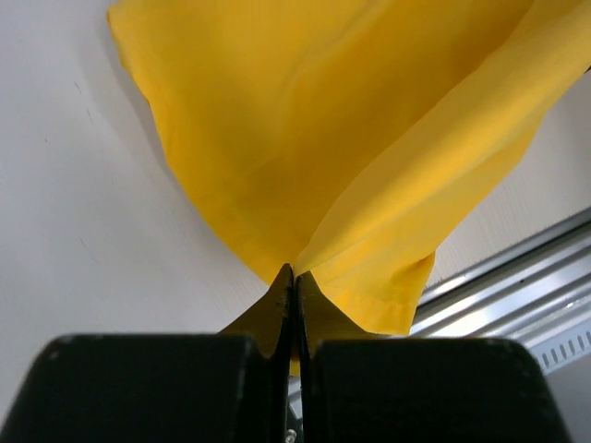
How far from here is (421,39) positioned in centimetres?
30.4

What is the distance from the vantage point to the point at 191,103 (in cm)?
32.2

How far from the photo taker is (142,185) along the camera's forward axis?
33.7cm

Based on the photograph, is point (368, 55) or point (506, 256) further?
point (506, 256)

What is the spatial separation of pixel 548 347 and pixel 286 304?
43.3 centimetres

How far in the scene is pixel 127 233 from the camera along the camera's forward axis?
0.34 metres

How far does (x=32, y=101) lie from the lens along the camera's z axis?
1.044 feet

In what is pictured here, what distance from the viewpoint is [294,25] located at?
0.31m

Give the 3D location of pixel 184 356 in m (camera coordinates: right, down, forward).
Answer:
(-0.011, 0.012, 0.034)

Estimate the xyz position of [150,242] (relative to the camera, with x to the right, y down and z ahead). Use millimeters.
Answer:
(-140, 16, 345)

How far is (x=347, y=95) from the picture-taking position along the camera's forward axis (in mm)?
322

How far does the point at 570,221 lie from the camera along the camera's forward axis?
389 mm

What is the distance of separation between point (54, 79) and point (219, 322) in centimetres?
26.8

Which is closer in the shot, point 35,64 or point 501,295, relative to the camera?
point 35,64

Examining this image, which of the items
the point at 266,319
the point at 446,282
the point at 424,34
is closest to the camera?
the point at 266,319

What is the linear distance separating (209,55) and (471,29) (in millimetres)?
219

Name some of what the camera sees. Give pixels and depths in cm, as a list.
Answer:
- rail (517, 295): 39.2 cm

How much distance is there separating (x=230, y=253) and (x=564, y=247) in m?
0.36
